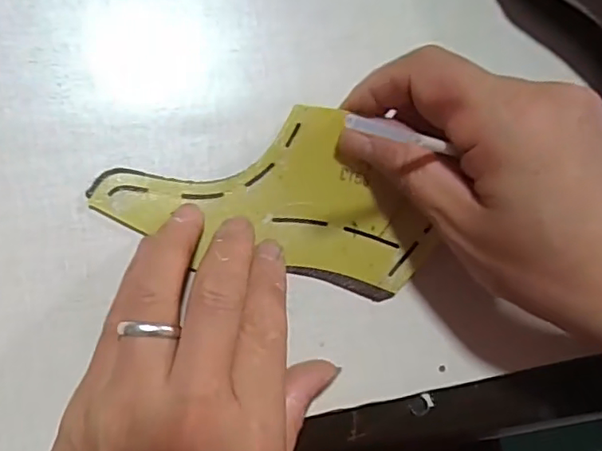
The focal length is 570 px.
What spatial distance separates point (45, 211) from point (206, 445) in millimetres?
115

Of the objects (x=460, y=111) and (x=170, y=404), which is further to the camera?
(x=460, y=111)

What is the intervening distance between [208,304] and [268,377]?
1.28 inches

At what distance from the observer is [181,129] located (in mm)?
239

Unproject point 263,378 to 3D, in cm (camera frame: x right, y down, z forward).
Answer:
(-1.3, 5.2, 19.4)

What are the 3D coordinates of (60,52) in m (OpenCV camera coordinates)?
(-0.100, -0.072, 0.230)

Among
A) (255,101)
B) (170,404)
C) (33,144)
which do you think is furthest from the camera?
(255,101)

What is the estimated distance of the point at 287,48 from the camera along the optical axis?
255 millimetres

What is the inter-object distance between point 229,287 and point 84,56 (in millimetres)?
118

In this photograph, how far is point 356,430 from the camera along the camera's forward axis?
0.25 metres

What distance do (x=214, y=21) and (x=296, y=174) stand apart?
7.5 centimetres

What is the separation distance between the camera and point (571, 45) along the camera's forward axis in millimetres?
271

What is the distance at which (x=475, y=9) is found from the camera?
0.27 metres

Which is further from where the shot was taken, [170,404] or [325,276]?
[325,276]

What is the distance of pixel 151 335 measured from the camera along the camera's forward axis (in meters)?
0.19

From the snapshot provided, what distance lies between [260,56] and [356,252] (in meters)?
0.10

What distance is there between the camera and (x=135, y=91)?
236 mm

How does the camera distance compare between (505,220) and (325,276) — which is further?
(325,276)

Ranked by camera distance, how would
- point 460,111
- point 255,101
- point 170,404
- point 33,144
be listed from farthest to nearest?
point 255,101, point 33,144, point 460,111, point 170,404

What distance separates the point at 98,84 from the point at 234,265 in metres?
0.10

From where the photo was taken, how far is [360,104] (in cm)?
23.2

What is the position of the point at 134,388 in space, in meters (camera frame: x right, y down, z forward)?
(-0.054, 0.053, 0.183)

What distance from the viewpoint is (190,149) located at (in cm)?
24.0
